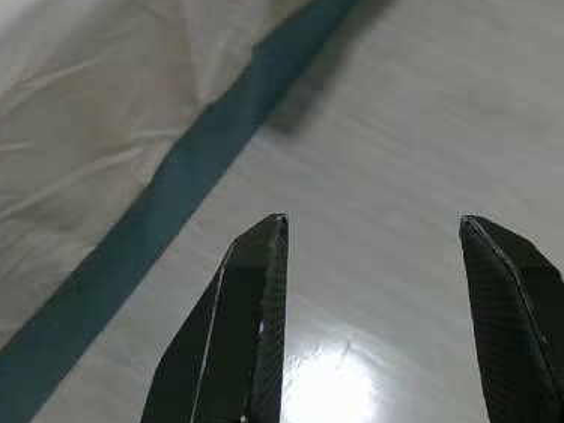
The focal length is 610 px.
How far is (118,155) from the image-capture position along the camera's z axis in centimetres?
60.8

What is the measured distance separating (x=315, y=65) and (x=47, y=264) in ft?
1.969

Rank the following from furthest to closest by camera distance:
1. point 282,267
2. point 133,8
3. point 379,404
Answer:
1. point 379,404
2. point 133,8
3. point 282,267

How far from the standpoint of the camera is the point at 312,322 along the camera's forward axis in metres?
0.828

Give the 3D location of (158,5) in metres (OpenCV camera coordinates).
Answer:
(-0.109, -0.183, 0.542)

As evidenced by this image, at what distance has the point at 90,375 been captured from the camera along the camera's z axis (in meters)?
0.797

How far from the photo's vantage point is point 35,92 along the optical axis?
483 millimetres

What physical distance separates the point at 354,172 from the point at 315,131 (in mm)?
94

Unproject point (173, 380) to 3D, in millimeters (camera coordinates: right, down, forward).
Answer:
(-13, 20, 77)

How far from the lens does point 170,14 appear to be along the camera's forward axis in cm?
56.1

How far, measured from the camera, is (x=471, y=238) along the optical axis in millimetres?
107

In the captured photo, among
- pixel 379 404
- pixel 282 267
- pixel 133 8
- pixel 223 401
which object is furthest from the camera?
pixel 379 404

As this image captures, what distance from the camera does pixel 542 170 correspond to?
0.942 metres

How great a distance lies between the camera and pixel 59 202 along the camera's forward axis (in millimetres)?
564

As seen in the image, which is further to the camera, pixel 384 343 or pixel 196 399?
pixel 384 343

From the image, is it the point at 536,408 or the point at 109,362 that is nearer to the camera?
the point at 536,408

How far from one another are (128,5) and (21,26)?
0.290ft

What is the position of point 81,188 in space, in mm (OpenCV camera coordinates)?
(-184, -22, 583)

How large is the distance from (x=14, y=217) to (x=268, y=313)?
0.490 m

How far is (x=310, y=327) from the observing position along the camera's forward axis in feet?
2.705

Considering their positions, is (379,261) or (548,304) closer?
(548,304)

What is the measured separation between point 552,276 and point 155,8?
0.512 m

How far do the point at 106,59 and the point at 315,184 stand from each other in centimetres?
45.1
